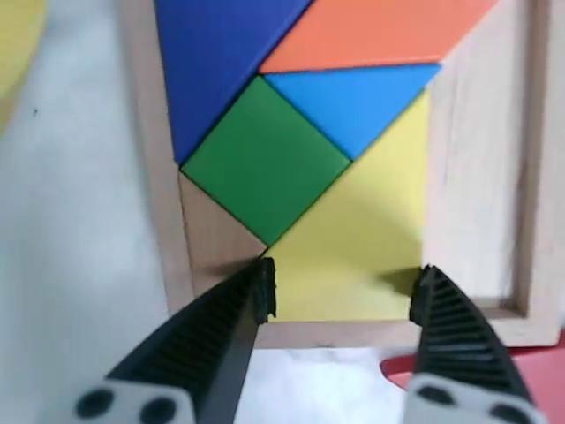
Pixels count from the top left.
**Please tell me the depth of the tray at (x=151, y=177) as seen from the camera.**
5.5 in from the camera.

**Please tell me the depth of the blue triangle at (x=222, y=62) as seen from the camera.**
4.9 in from the camera.

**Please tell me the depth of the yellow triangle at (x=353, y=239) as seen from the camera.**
5.5 in from the camera.

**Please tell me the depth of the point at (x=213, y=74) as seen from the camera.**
5.0 in from the camera.

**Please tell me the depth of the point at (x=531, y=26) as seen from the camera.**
5.1 in from the camera.

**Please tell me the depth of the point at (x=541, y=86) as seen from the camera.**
5.1 in from the camera.

